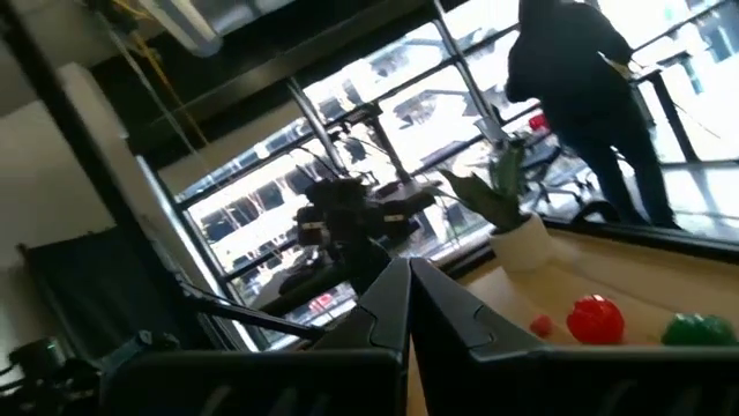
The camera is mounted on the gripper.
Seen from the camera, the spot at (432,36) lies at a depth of 306 cm.
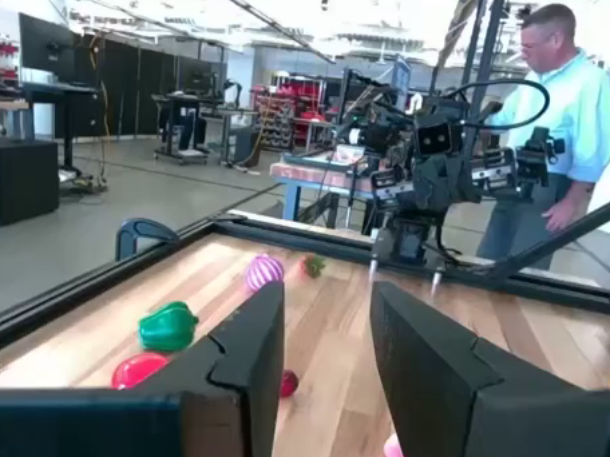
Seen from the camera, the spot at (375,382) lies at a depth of 43 cm.
